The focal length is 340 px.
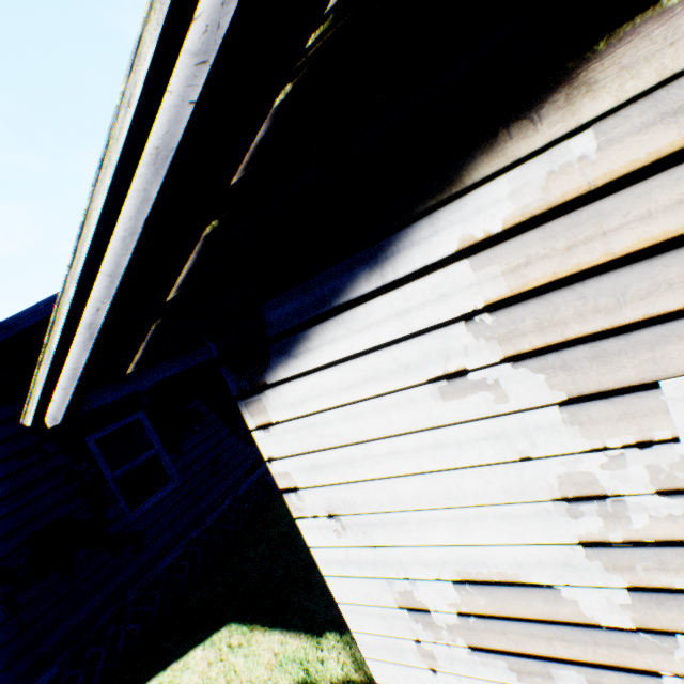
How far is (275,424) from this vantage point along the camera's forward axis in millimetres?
2174

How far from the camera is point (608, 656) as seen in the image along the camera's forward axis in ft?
5.42

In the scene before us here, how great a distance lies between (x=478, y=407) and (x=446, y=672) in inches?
73.9

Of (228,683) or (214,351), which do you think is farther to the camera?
(228,683)

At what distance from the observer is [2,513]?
459cm

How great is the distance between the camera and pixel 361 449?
6.34 ft

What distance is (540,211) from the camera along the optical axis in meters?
1.26

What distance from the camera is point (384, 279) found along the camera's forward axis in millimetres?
1590

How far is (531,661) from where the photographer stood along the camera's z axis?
1852mm

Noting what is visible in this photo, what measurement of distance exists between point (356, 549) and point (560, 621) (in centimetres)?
111

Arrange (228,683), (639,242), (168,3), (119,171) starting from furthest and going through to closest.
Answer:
(228,683) > (119,171) > (639,242) > (168,3)

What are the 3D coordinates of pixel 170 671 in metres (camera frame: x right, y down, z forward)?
(-2.30, 4.42, 4.59)

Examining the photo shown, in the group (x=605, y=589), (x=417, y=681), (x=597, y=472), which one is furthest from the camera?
(x=417, y=681)

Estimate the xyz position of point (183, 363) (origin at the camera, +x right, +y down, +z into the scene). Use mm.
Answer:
(-1481, 204, 3191)

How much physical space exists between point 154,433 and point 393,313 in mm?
6456

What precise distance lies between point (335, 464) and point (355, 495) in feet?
0.73

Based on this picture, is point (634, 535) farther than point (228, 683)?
No

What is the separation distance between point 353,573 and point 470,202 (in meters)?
2.31

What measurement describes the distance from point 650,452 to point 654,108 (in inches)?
47.5

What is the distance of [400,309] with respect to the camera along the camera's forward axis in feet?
5.24

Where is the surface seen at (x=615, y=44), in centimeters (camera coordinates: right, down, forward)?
(84, -92, 106)

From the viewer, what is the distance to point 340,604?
2410mm

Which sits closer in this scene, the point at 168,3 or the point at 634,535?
the point at 168,3
